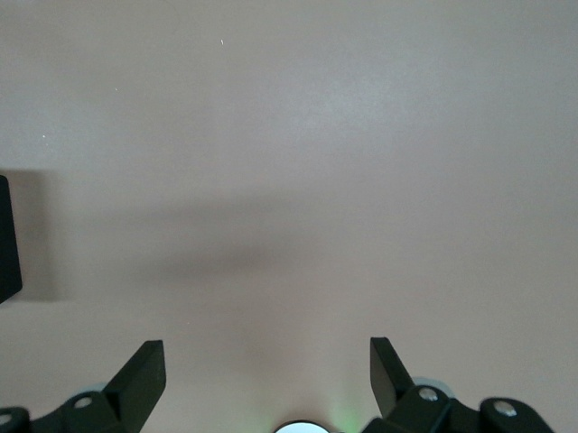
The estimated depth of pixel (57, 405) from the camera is 0.73 m.
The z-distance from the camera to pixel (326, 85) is 0.59 m.
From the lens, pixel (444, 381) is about 0.70 m away.
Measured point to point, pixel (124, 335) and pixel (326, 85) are 0.61 m apart.
